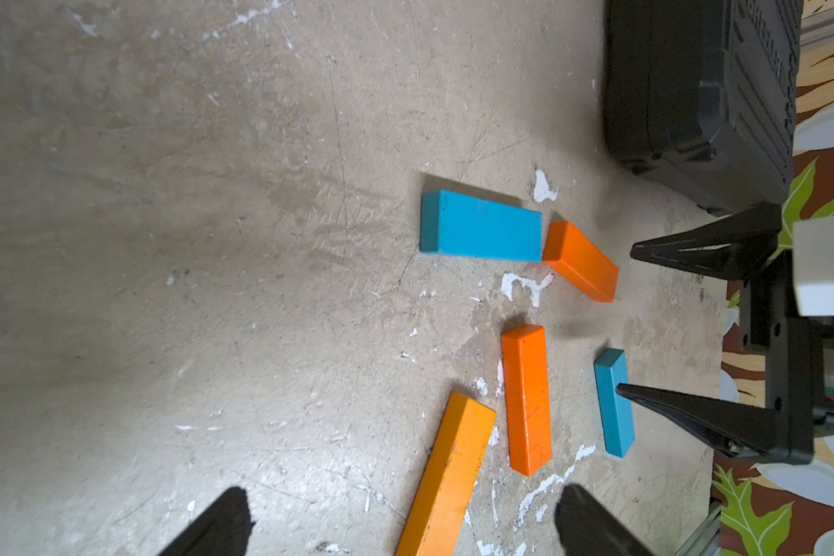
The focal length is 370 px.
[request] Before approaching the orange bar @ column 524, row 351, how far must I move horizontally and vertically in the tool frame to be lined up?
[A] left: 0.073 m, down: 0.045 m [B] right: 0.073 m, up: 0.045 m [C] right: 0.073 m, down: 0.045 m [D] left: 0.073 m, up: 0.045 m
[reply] C
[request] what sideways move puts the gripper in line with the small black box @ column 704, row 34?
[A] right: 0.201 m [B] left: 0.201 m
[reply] A
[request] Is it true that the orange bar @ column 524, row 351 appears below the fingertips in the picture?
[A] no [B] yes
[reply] A
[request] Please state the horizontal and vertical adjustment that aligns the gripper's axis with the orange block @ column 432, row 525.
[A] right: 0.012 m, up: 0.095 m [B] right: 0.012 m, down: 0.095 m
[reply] B
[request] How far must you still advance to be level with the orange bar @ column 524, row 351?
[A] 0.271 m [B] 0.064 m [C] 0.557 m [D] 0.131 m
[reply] D
